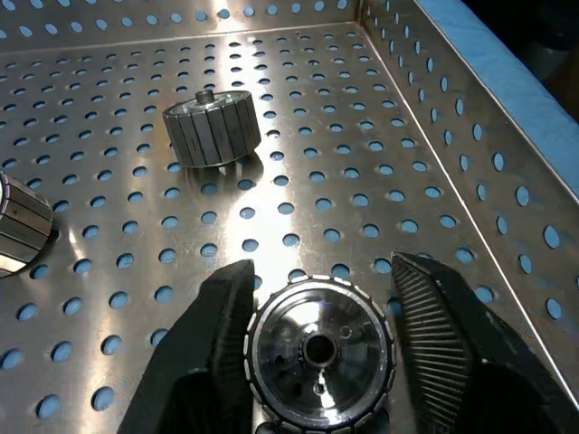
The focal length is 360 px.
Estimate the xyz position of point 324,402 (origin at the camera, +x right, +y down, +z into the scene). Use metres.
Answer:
(0.009, 0.045, 0.088)

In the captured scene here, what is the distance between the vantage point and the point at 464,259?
13.1 centimetres

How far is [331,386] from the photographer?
8.9 cm

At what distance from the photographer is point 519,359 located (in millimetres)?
63

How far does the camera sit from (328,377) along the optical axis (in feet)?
0.29

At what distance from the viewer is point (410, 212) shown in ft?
0.47

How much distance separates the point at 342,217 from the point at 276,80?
4.01 inches

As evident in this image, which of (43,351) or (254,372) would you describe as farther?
(43,351)

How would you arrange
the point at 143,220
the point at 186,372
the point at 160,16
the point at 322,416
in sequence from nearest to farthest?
the point at 186,372 → the point at 322,416 → the point at 143,220 → the point at 160,16

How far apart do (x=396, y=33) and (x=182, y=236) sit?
0.15 m

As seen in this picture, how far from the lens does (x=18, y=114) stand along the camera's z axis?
19.1 cm

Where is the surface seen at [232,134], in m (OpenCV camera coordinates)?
(-0.023, -0.035, 0.148)

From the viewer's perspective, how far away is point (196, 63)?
0.21m

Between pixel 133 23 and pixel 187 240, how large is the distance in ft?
0.55

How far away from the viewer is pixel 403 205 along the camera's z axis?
146 millimetres

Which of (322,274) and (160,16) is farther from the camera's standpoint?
(160,16)

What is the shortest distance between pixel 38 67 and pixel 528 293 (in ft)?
0.92

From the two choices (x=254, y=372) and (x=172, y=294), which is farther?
(x=172, y=294)

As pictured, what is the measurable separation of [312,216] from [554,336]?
88 millimetres

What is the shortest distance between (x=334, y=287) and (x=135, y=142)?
0.429 feet

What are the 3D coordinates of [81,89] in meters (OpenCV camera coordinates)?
(-0.119, -0.075, 0.204)

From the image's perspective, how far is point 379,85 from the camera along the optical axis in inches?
7.86

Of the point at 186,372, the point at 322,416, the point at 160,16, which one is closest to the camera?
the point at 186,372
